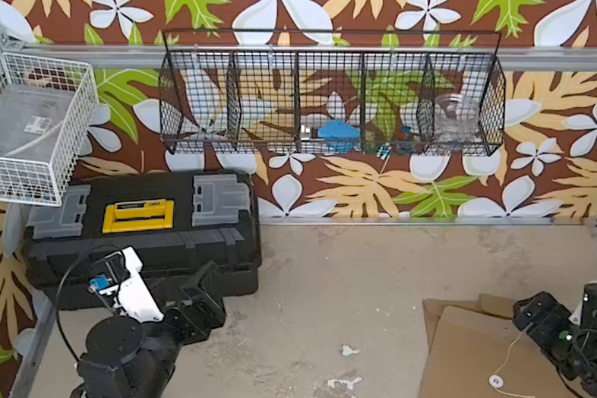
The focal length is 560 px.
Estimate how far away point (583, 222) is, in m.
1.264
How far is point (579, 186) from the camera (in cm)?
120.1
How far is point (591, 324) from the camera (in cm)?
70.0
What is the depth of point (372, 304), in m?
1.087
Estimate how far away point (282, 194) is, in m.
1.222
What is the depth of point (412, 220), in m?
1.274
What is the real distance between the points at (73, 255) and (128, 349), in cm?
48.4
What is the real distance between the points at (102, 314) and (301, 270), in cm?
39.7
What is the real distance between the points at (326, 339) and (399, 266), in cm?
23.7
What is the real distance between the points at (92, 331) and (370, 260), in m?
0.710
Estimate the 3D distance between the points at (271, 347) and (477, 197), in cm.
56.6
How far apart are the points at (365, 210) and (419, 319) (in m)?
0.307
